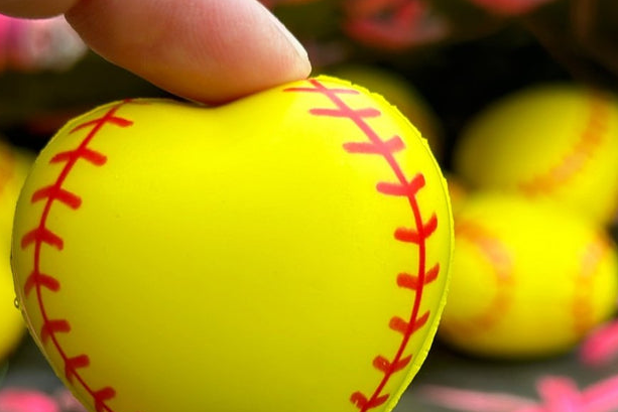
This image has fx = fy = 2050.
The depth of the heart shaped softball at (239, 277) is 0.21m.
